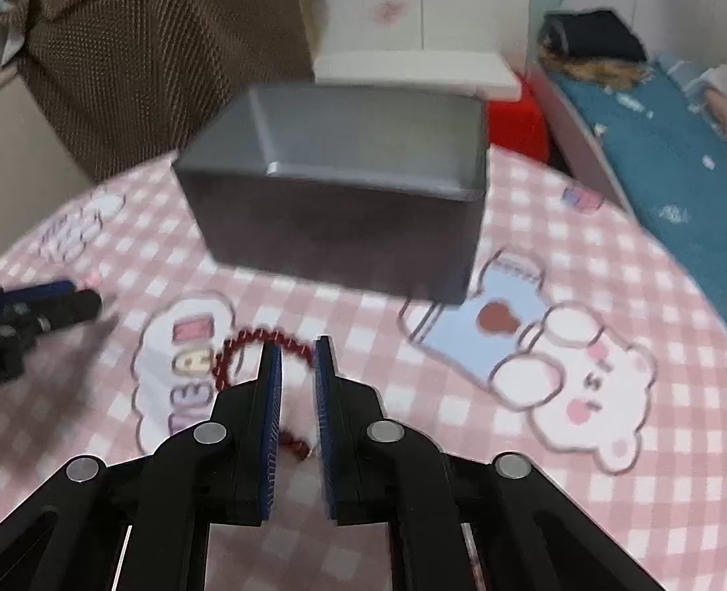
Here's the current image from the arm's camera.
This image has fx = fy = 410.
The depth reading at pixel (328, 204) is 7 inches.
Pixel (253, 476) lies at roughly 3 inches from the camera.
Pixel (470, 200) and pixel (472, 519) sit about 4 inches from each other.
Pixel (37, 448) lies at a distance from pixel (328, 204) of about 8 inches.
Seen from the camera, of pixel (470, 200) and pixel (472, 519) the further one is pixel (470, 200).
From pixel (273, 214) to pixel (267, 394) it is 4 inches.
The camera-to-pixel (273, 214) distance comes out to 7 inches.
